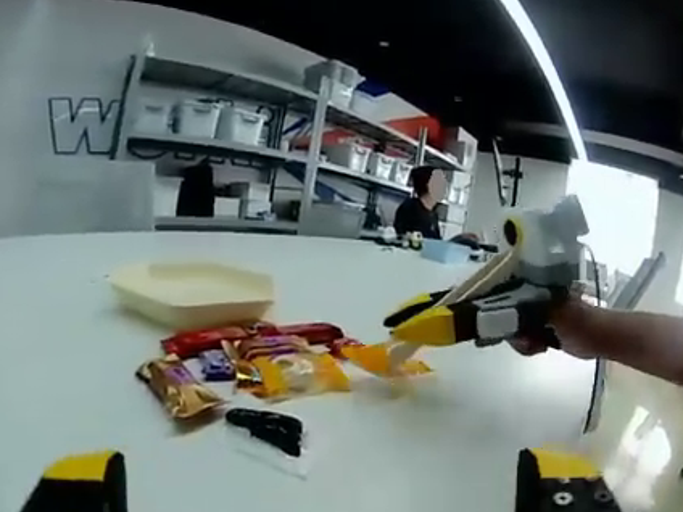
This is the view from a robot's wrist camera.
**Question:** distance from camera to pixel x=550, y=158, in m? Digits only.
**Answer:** 4.882

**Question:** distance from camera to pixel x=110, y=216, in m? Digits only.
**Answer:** 0.938

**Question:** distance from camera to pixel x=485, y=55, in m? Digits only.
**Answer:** 2.947

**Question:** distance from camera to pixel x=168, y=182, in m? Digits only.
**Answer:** 2.233

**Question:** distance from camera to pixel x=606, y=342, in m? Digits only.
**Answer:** 0.234

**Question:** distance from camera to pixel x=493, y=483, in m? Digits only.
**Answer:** 0.167

